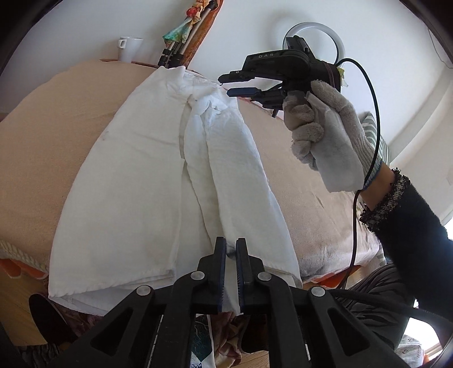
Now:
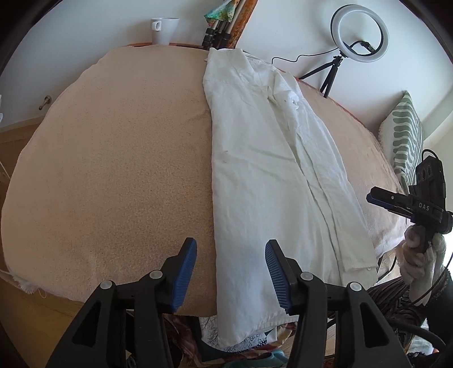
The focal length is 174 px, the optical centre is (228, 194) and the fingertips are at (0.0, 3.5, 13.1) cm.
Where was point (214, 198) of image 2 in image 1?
[82, 165]
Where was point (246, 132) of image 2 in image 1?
[138, 121]
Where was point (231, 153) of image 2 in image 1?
[112, 133]
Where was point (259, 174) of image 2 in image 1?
[130, 151]
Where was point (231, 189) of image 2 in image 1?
[96, 159]
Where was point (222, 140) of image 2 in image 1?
[110, 125]
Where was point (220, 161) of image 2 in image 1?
[100, 139]
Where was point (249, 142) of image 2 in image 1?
[135, 128]
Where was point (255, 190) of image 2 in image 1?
[119, 163]
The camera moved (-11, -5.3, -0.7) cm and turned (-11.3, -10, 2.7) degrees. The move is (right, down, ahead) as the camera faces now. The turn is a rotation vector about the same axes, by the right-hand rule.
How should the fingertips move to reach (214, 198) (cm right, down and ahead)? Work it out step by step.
Same point in image 1: (82, 165)
Lens distortion: too large to triangulate
Depth by eye: about 14.8 cm
Right of the camera = (x - centre x) * depth / focal length = (214 - 228) * 14.8 / 174 = -1.2 cm
Down from the camera = (y - centre y) * depth / focal length = (198 - 194) * 14.8 / 174 = 0.3 cm
Offset = (right, down, depth) - fingertips = (-1.2, 0.3, 14.8) - (0.0, 3.5, 13.1) = (-1.2, -3.2, 1.7) cm
Between the fingers? no
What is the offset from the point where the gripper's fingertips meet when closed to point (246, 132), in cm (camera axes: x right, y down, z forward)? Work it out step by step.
Same point in image 1: (138, 121)
Lens distortion: too large to triangulate
Depth by eye: about 19.0 cm
Right of the camera: about 2.0 cm
Down from the camera: about -7.2 cm
Offset = (right, down, depth) - fingertips = (2.0, -7.2, 19.0) - (0.0, 3.5, 13.1) = (2.0, -10.7, 5.9) cm
Between the fingers? no
